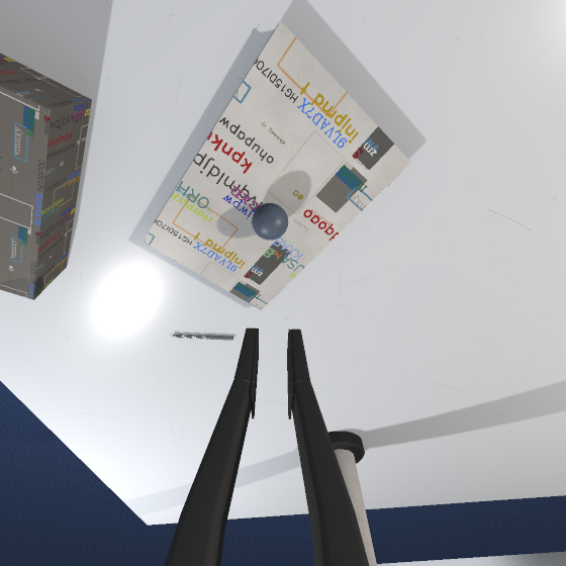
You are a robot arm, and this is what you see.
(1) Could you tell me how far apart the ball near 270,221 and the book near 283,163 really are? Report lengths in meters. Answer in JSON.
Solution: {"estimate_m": 0.046}
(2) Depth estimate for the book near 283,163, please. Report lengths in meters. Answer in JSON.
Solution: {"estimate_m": 0.231}
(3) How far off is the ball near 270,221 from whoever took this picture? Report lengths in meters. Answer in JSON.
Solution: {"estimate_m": 0.229}
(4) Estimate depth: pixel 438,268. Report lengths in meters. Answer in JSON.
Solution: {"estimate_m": 0.308}
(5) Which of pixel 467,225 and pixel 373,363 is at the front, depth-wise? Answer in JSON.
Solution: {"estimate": "pixel 467,225"}
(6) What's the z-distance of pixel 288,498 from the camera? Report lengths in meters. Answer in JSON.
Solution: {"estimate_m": 0.639}
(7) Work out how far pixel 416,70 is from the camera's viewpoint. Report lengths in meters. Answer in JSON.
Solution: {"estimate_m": 0.210}
